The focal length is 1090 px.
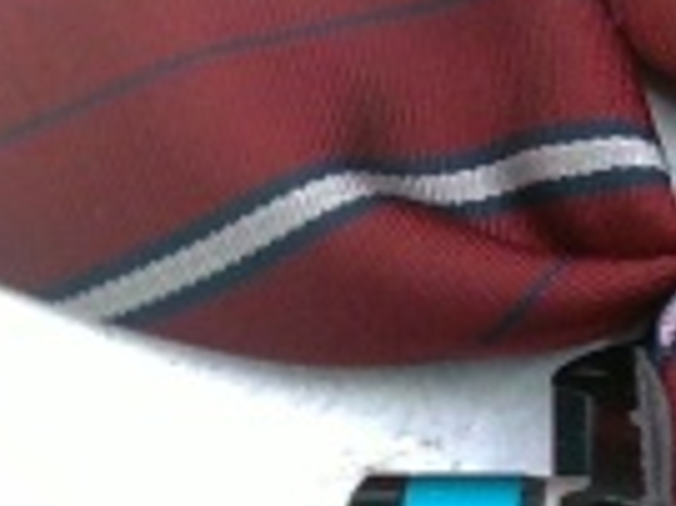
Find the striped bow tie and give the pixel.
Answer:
(633, 62)

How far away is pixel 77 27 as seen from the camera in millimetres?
109

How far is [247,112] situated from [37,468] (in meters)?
0.047

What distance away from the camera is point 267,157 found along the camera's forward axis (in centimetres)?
10.2

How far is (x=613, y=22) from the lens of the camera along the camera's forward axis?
0.112 m

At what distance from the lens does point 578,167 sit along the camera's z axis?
9.4 cm

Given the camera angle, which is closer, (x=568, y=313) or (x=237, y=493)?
(x=568, y=313)

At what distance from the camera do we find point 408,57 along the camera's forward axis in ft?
0.367

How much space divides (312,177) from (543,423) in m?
0.034

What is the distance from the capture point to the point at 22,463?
0.121 metres

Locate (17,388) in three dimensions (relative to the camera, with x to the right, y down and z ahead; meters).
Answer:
(-0.032, 0.014, 0.122)

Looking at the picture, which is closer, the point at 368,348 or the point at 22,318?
the point at 368,348

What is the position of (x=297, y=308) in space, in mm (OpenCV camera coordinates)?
(-3, 5, 106)

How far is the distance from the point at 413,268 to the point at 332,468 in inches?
1.08

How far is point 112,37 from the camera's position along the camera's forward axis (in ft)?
0.351

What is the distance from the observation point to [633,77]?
0.110 metres
